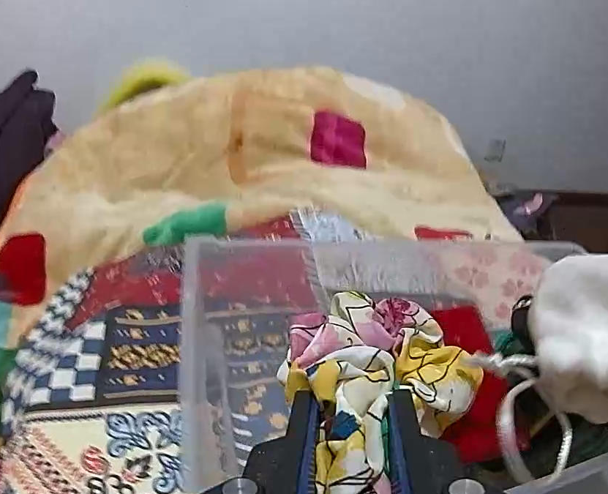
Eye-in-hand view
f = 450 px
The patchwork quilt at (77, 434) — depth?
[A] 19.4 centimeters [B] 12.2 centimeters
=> A
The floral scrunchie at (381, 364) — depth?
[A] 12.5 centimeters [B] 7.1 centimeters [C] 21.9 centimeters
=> A
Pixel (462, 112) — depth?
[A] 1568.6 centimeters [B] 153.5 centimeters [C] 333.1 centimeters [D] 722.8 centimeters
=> B
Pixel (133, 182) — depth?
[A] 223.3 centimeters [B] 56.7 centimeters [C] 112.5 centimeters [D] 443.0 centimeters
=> B
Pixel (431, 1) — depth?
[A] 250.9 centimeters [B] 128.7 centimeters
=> B
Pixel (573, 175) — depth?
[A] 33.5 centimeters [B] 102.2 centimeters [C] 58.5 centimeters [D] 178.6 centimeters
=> D
